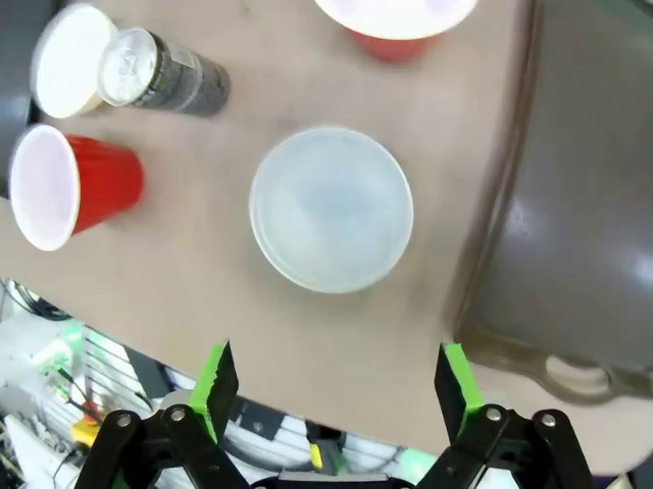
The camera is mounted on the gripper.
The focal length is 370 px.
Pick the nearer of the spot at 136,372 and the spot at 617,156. The spot at 617,156
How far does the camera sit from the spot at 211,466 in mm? 74 millimeters
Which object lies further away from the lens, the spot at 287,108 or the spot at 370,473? The spot at 370,473
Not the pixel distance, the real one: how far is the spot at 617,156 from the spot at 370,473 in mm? 548 millimeters
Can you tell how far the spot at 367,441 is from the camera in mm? 511 millimeters
